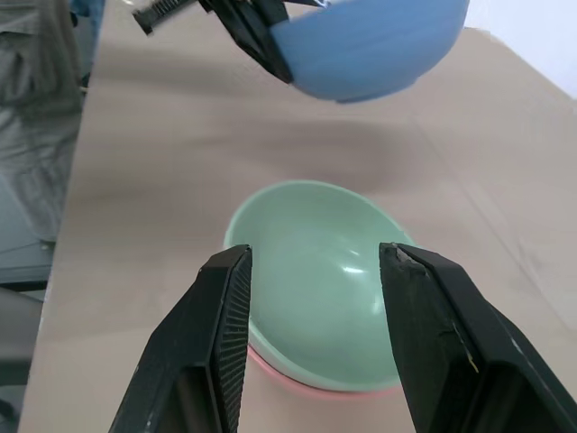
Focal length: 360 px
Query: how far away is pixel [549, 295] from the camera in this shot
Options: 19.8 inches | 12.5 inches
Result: 12.5 inches
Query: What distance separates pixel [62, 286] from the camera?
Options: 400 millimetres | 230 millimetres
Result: 230 millimetres
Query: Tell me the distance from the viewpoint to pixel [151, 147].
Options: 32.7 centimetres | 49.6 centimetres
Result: 32.7 centimetres
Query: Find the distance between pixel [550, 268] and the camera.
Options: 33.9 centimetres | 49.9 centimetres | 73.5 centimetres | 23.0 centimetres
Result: 33.9 centimetres
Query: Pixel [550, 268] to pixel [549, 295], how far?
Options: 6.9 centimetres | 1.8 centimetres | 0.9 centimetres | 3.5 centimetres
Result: 3.5 centimetres
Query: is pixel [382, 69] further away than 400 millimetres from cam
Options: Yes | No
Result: No
